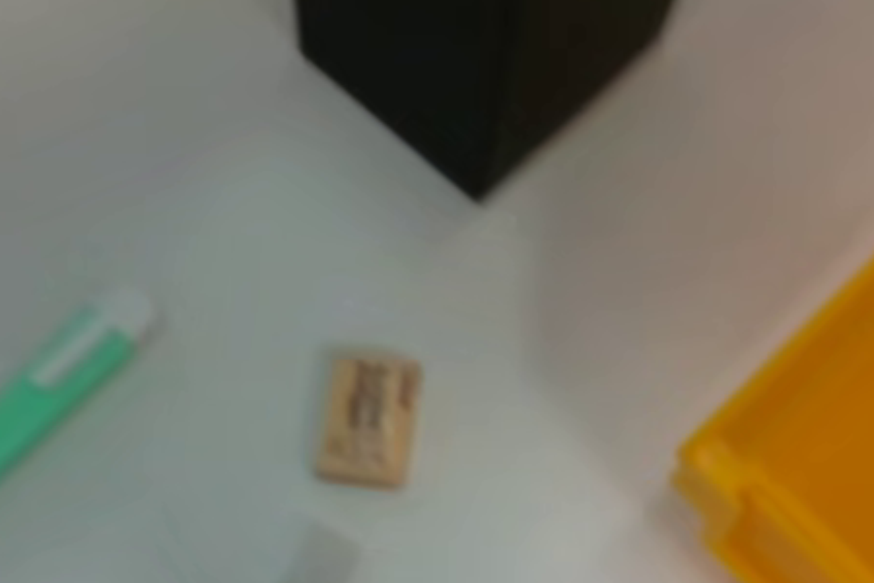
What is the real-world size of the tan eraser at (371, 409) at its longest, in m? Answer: 0.03 meters or so.
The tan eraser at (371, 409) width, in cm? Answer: Something like 2 centimeters.
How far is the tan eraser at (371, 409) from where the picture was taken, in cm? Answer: About 30 centimeters.
